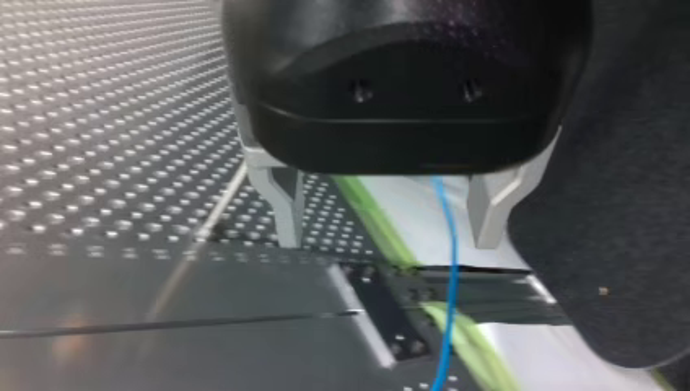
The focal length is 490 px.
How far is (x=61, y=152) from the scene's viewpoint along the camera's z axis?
0.33 metres

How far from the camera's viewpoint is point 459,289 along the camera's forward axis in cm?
55.1

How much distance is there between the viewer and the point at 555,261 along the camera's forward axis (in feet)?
2.35

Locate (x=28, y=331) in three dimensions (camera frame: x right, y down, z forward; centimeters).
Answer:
(-15.0, 5.6, 23.1)

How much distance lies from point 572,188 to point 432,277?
330mm

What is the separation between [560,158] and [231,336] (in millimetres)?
635

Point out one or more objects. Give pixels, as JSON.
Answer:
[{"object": "blue cable", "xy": [453, 269]}]

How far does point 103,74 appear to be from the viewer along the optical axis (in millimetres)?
444

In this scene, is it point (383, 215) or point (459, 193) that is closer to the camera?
point (383, 215)

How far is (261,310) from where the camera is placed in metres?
0.33

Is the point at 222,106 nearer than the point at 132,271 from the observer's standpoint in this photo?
No

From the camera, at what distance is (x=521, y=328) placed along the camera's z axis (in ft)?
1.76

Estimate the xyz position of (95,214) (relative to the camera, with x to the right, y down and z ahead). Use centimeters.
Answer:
(-16.0, 0.2, 31.1)

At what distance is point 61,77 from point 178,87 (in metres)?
0.12

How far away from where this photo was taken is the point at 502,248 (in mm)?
737

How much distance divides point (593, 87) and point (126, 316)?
30.05 inches

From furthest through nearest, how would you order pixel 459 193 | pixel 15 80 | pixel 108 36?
pixel 459 193
pixel 108 36
pixel 15 80

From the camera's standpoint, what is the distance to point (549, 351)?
1.784ft
